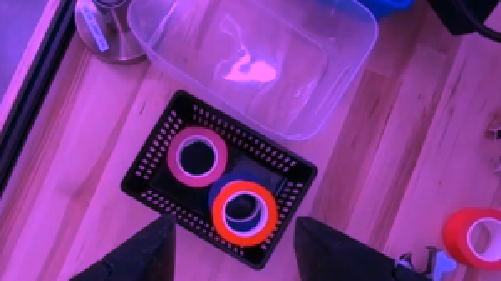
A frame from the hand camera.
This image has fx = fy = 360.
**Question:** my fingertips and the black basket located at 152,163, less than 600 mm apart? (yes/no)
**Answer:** Yes

